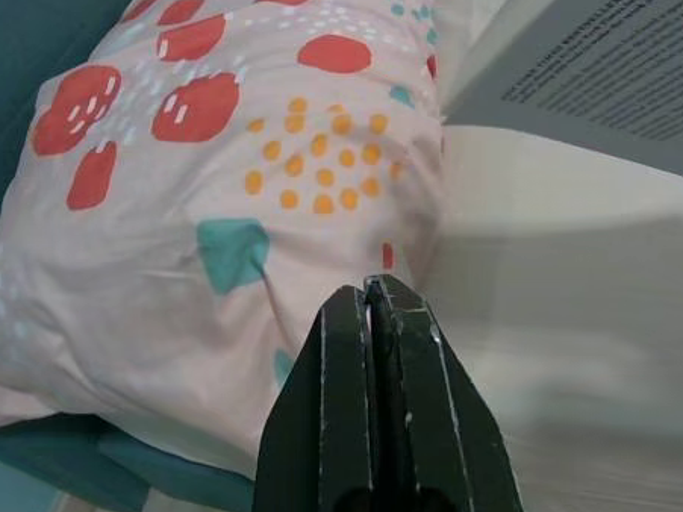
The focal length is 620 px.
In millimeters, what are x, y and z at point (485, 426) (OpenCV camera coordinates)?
(17, 20, 74)

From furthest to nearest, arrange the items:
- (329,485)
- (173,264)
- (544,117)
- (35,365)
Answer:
(35,365) > (173,264) > (544,117) > (329,485)

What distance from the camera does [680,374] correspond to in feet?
1.12

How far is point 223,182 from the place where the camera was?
1.259 ft

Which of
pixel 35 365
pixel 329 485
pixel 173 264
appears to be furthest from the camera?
pixel 35 365

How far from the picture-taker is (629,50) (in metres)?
0.19

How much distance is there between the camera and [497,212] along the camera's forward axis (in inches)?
17.63

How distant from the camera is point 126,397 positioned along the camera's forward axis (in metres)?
0.43

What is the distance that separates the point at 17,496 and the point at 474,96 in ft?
2.48

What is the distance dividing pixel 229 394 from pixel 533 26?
28.8 centimetres

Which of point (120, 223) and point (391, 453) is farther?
point (120, 223)

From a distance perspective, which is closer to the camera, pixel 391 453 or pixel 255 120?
pixel 391 453

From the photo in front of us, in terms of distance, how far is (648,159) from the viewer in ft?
0.82

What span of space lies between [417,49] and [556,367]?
0.28 metres

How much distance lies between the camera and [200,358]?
393 mm

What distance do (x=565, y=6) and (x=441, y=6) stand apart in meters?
0.53

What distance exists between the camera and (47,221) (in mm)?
432

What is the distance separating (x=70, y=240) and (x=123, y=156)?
0.07 metres

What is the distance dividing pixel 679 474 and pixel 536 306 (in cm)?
11.6

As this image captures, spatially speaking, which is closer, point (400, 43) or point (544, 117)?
point (544, 117)

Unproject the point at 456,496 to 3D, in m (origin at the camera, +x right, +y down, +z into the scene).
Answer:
(0.012, 0.025, 0.065)

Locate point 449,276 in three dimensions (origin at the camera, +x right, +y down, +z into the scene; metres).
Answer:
(0.074, 0.014, 0.429)

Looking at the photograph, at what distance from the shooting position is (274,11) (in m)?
0.49
